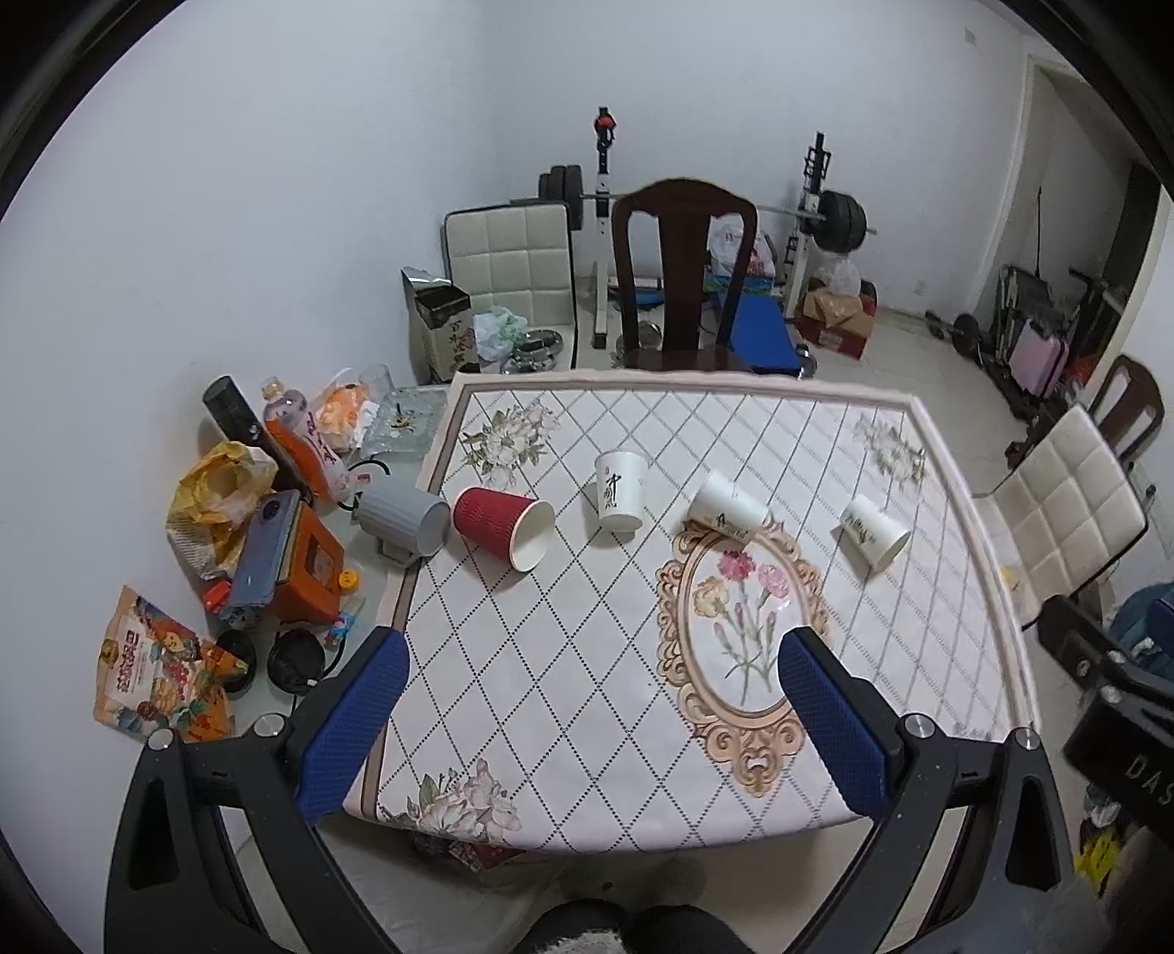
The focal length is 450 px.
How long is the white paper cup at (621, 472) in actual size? around 102 mm
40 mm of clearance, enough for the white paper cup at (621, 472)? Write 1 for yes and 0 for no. 0
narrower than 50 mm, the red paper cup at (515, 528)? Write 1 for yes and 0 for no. 0
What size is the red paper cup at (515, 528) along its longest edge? Roughly 127 mm.
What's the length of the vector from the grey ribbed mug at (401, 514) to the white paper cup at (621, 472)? Just about 272 mm.
